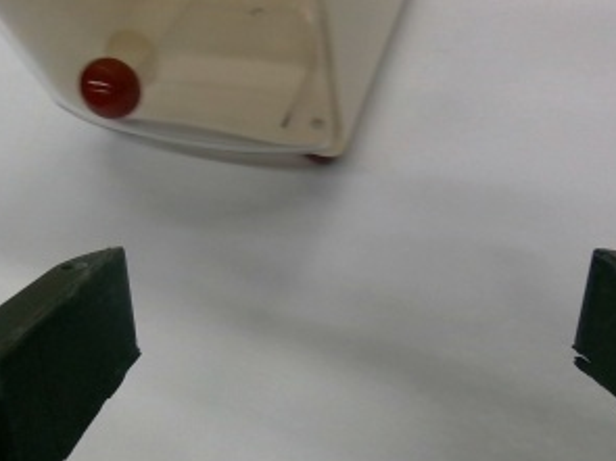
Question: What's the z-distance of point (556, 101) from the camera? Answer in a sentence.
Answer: The distance from the camera to point (556, 101) is 17.9 centimetres.

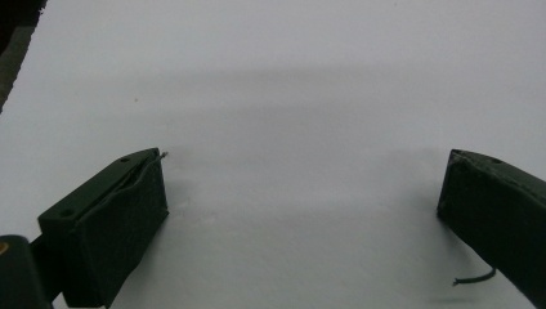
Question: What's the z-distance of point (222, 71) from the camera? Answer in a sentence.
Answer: The distance from the camera to point (222, 71) is 12.7 centimetres.

